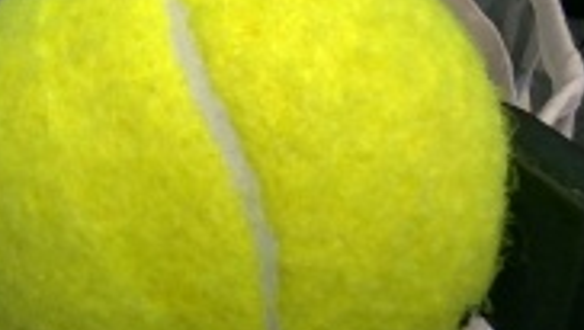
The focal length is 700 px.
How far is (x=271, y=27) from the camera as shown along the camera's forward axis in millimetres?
64

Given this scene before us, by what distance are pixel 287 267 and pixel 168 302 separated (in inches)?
0.44

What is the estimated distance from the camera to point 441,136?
7.1 centimetres

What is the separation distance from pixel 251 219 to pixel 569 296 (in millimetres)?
38

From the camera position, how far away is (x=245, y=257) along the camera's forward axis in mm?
64

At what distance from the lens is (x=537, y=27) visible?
0.809 ft

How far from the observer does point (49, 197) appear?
0.205 ft

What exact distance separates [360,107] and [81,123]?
0.083ft

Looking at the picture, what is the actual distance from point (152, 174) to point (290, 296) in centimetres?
1.7

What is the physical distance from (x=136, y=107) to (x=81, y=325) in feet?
0.073

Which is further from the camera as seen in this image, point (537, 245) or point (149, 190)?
point (537, 245)

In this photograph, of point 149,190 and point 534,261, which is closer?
point 149,190

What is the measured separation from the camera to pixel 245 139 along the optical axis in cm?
6.1

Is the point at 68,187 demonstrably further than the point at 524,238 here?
No

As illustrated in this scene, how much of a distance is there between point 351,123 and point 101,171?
23 millimetres

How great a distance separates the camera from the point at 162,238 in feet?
0.204

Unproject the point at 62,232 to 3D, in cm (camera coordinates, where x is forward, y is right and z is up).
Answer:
(6.3, -2.1, -0.6)

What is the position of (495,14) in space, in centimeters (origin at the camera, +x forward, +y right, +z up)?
(29.0, 7.8, 6.0)

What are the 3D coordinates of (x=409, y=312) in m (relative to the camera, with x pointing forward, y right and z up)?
(0.071, 0.010, -0.014)

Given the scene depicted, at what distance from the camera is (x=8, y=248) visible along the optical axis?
0.066m

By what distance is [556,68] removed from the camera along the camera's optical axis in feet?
0.724
